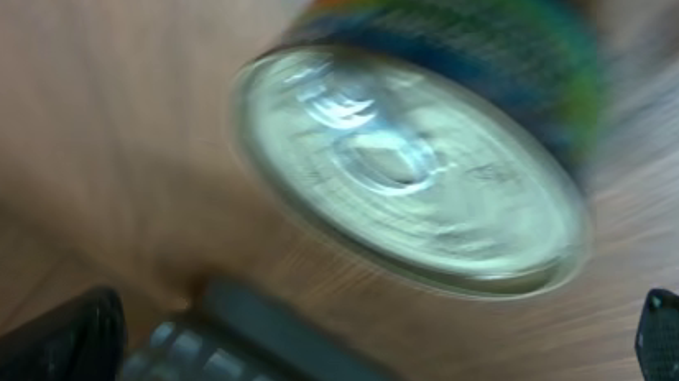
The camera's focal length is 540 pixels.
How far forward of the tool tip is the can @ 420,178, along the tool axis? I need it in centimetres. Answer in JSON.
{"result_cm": 1.5}
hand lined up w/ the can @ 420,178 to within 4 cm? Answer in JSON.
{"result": true}
